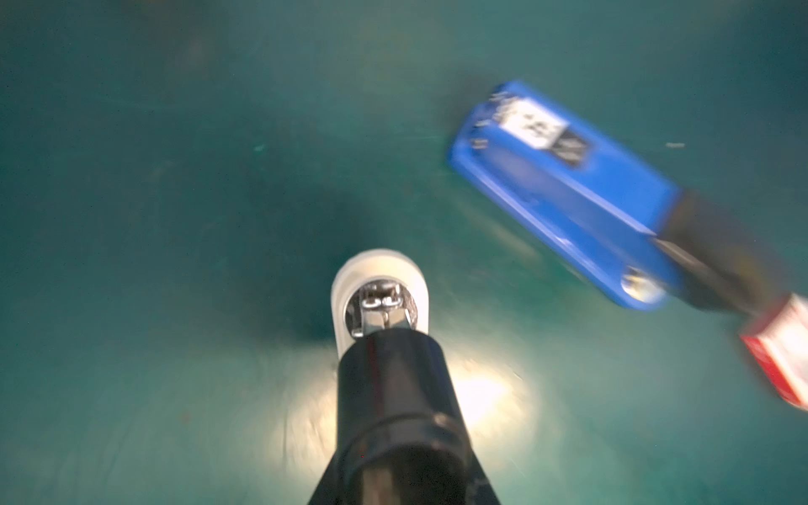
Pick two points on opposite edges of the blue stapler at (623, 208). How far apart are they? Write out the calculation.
Actual size ≈ 6.0 cm
Edges: (582, 273), (651, 167)
Size in pixels = sqrt((651 - 582)^2 + (273 - 167)^2) = 126 px
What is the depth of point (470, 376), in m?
0.165
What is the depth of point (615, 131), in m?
0.165
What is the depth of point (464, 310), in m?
0.160
